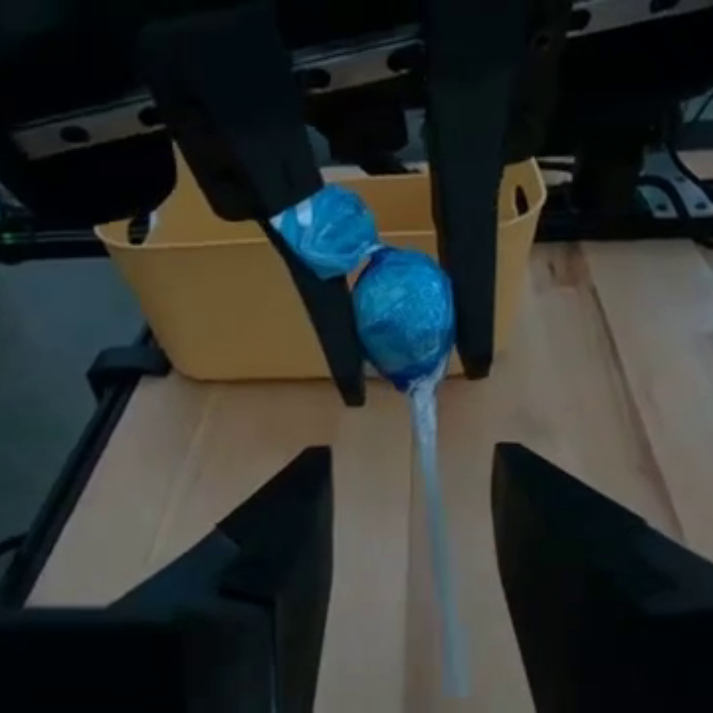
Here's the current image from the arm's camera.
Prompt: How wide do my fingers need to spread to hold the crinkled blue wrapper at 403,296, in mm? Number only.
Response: 17

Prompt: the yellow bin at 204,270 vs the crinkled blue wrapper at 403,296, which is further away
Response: yellow bin

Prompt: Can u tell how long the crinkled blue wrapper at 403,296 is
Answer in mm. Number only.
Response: 26

